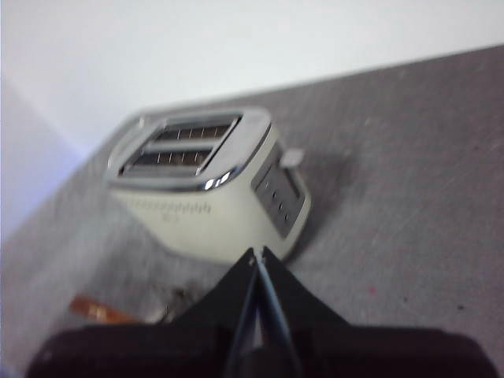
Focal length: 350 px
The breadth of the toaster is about 0.264 m.
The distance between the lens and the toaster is 0.381 m.
